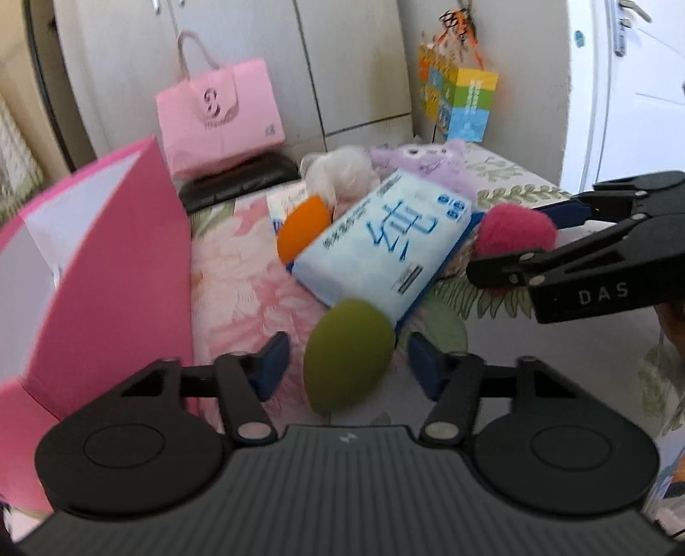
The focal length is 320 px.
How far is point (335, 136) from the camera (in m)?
0.99
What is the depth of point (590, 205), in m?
0.16
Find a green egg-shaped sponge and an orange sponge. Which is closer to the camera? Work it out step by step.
Green egg-shaped sponge: pixel (348, 354), depth ≈ 13.6 cm
Orange sponge: pixel (310, 219), depth ≈ 21.2 cm
Compare the depths: 13.6 < 21.2
Answer: green egg-shaped sponge
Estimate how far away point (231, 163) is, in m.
0.77
